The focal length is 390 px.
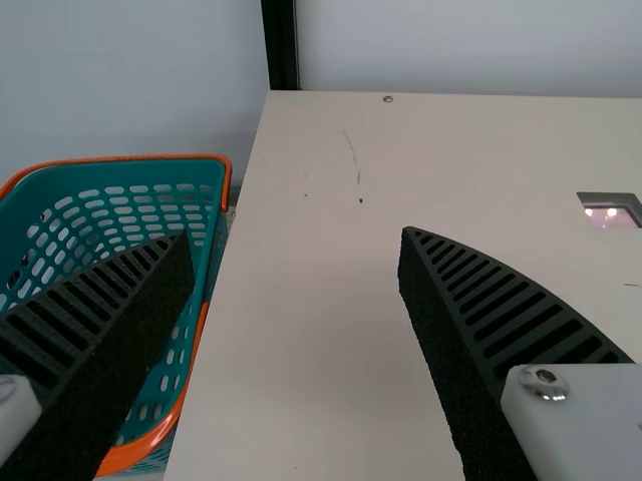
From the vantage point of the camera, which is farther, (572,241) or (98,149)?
(98,149)

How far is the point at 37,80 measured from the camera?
0.613 meters

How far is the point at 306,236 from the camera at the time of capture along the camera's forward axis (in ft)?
1.236

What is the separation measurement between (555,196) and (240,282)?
0.335 metres

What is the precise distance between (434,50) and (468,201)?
0.270 m

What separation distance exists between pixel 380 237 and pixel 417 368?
0.421 ft

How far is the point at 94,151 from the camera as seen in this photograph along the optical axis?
2.341 ft

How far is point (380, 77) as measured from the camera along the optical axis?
584 millimetres

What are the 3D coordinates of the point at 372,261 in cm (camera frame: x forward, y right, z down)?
(35.7, 4.7, 2.4)

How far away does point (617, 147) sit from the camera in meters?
0.464

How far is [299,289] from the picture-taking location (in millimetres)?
339

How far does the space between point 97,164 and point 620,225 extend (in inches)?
24.87

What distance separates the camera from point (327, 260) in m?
0.358

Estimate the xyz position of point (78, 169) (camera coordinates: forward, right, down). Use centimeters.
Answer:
(53.6, -33.5, -8.9)

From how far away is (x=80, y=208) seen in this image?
0.560 m

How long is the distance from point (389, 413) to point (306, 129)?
34.5 cm

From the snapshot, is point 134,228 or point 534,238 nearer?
point 534,238

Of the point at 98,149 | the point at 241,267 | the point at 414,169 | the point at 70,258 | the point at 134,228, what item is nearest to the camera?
the point at 241,267

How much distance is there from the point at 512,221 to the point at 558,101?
0.860 ft

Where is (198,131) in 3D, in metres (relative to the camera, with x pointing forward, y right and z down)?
(0.672, -0.212, -0.176)

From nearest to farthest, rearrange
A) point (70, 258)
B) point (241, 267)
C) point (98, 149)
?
point (241, 267), point (70, 258), point (98, 149)

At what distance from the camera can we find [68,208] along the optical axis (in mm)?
546

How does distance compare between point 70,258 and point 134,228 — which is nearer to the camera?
point 70,258
